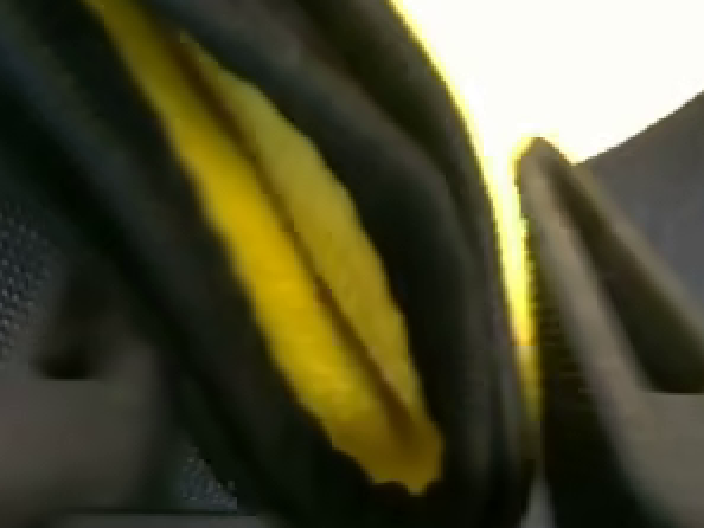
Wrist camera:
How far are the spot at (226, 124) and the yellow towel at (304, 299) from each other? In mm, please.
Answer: 21mm
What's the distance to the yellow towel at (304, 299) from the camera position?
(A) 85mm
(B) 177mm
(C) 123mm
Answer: (A)
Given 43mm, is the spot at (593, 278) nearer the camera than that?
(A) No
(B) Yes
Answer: (A)
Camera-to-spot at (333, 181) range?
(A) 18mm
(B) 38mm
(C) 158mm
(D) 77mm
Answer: (D)
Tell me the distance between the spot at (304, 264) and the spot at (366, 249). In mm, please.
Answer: 8mm
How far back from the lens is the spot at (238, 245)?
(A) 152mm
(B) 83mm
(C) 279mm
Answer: (B)
